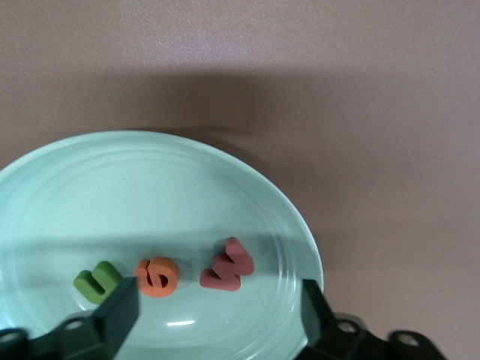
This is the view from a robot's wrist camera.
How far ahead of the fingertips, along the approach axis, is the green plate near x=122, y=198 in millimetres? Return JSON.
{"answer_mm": 5}
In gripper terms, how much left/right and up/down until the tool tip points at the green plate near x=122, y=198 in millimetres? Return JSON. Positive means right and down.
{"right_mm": -56, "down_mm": -50}
